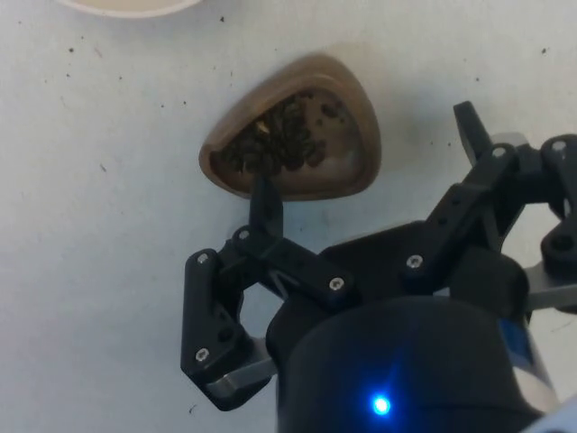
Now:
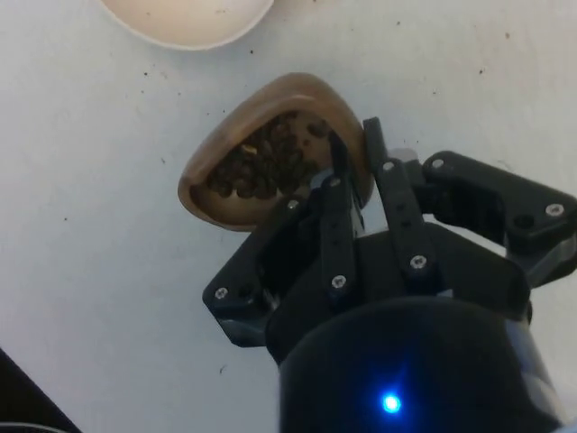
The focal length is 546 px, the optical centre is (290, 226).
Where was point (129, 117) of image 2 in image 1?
[52, 111]
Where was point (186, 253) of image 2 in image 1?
[140, 281]
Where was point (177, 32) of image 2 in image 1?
out of view
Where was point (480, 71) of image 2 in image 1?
[544, 51]
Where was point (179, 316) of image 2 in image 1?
[136, 353]
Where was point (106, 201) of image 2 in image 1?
[30, 220]
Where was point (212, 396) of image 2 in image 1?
out of view
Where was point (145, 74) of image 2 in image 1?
[70, 51]
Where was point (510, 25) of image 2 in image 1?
out of view
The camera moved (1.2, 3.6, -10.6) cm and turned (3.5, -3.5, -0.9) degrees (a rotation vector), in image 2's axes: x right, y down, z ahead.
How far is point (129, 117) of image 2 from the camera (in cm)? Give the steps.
Same point in image 1: (52, 111)
Lens distortion: small
With the camera's turn undone = (52, 111) rotated by (-3.5, 3.5, 0.9) degrees = (95, 144)
Parallax in x = 95 - 129 = -34 px
Pixels from centre = 95 - 290 = -195 px
Depth = (focal length * move right - pixels from centre * move ahead) / parallax = (546 * 1.2 - (-195) * (-10.6)) / (-34) = (655.2 - 2067) / (-34) = -1411.8 / (-34) = 41.5 cm
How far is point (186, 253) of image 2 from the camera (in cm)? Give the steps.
Same point in image 1: (140, 281)
Lens distortion: small
With the camera's turn undone = (140, 281) rotated by (-3.5, 3.5, 0.9) degrees = (173, 312)
Parallax in y = 312 - 253 = 59 px
Pixels from centre = 312 - 226 = 86 px
Depth = (focal length * move down - pixels from centre * move ahead) / parallax = (546 * 3.6 - 86 * (-10.6)) / 59 = (1965.6 - (-911.6)) / 59 = 2877.2 / 59 = 48.8 cm
